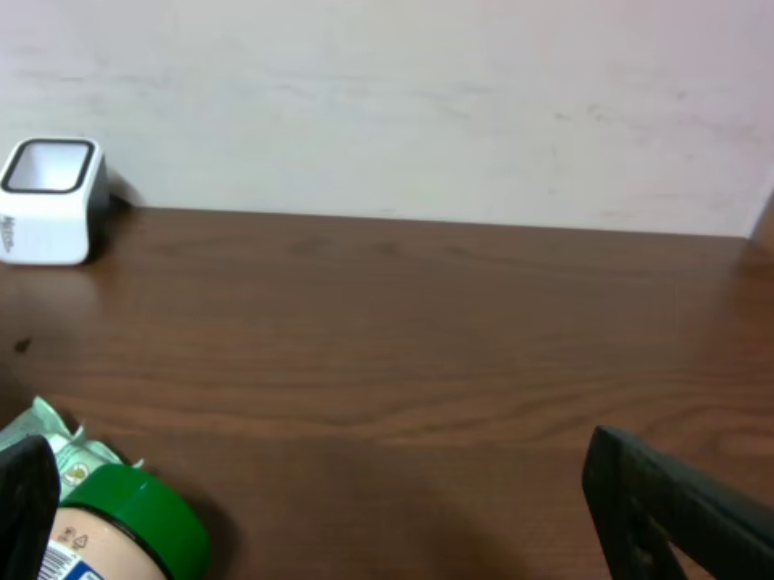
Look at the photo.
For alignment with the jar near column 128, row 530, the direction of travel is left.
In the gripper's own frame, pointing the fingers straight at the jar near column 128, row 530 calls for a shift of 69 millimeters left and 93 millimeters down.
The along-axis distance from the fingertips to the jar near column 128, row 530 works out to 68 millimeters.
